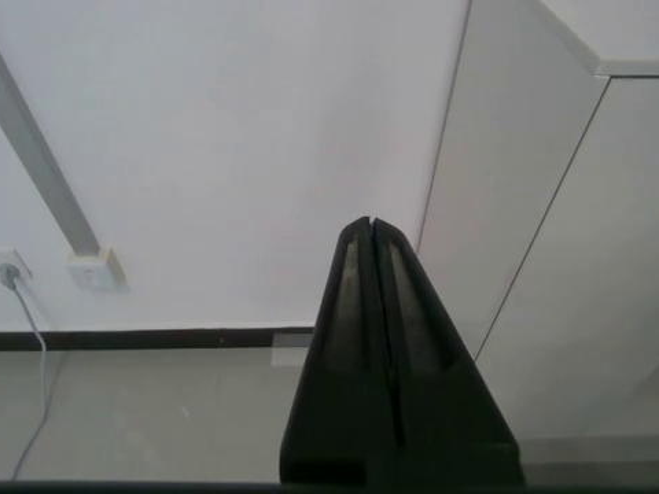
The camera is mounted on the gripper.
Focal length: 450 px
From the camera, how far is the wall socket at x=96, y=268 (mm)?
Maybe 725mm.
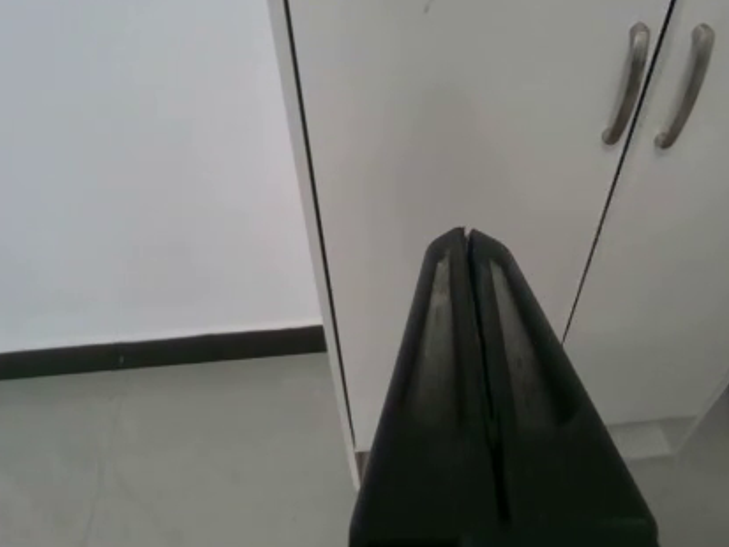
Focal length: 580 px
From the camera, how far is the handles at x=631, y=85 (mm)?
Maybe 363mm.
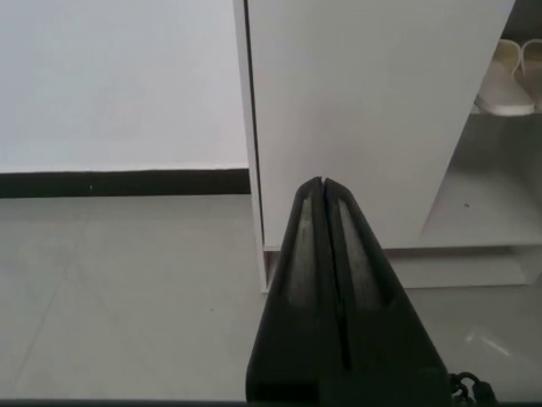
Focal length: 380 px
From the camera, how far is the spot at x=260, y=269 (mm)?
Maybe 598mm.
